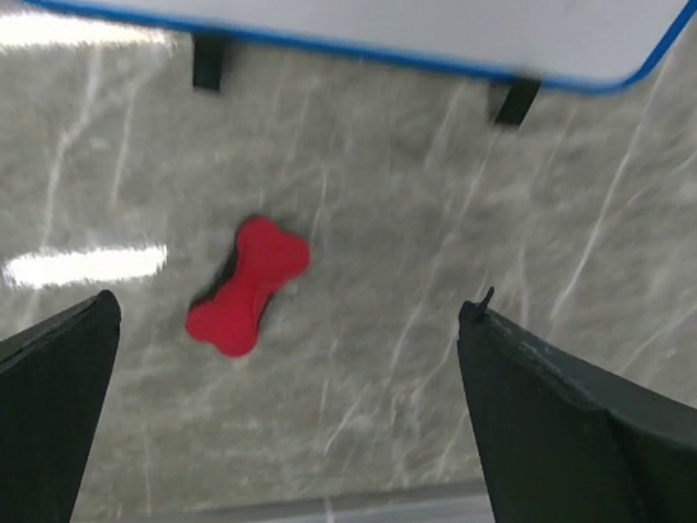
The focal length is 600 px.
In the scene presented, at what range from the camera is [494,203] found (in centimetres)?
32.8

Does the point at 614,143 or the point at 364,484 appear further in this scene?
the point at 364,484

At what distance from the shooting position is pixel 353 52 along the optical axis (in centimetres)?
26.9

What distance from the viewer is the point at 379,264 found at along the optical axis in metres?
0.326

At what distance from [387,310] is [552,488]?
0.234 meters

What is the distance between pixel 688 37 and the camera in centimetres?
32.2

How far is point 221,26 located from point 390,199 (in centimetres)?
12.2

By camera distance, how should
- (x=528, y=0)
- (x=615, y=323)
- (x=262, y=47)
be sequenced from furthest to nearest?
1. (x=615, y=323)
2. (x=262, y=47)
3. (x=528, y=0)

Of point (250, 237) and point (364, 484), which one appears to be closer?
point (250, 237)

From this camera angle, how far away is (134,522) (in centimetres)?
34.4

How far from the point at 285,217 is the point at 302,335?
6.8 cm

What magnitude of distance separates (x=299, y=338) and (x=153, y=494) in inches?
5.01

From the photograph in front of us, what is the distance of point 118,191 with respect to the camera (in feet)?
0.957

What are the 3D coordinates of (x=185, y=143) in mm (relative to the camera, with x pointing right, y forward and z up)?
(-82, 291, 59)

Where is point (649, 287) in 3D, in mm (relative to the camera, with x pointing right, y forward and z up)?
(176, 359, -15)

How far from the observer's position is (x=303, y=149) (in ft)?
0.991

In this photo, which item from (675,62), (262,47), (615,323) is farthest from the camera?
(615,323)

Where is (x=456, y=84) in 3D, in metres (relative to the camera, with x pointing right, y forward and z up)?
(0.056, 0.307, 0.091)

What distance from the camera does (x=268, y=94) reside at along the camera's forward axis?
0.957 ft

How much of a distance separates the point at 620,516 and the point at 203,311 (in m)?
0.242

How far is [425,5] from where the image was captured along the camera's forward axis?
251mm

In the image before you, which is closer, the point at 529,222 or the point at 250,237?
the point at 250,237

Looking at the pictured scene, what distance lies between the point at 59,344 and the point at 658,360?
1.180 feet
